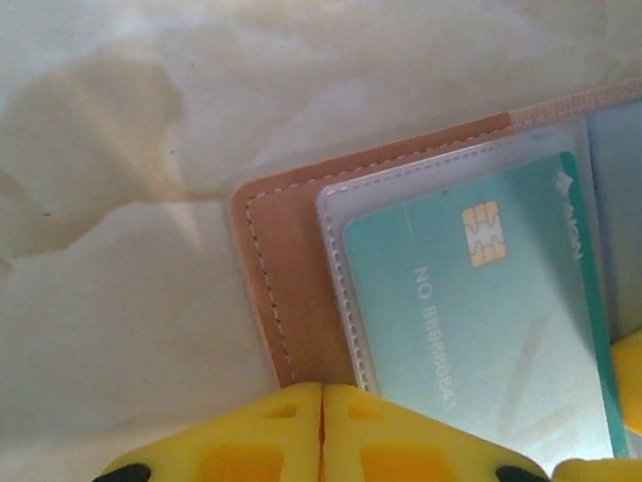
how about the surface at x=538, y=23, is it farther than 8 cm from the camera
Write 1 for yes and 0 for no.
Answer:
1
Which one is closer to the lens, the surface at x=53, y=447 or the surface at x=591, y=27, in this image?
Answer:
The surface at x=53, y=447.
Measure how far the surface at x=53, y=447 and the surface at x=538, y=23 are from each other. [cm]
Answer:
About 12.1 cm.
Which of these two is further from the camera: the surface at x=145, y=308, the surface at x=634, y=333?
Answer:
The surface at x=634, y=333.
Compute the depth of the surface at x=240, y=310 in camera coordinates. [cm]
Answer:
About 9.3 cm.
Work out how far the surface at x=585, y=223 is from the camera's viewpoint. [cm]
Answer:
About 10.8 cm.
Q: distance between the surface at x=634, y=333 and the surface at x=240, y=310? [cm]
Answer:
About 8.7 cm.
